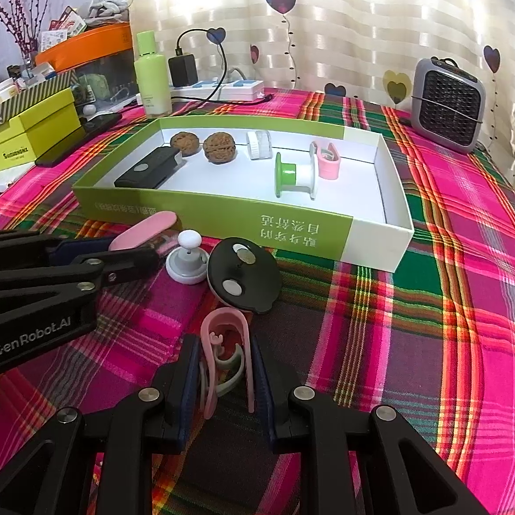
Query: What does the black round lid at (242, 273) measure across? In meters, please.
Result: Around 0.040 m.
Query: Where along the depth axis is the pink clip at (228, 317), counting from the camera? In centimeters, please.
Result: Around 12.1 cm.
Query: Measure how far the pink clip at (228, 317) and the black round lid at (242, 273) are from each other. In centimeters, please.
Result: Around 2.6 cm.
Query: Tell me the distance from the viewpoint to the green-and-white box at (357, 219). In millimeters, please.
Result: Around 126 mm.
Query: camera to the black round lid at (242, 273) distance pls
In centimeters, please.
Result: Around 13.6 cm.
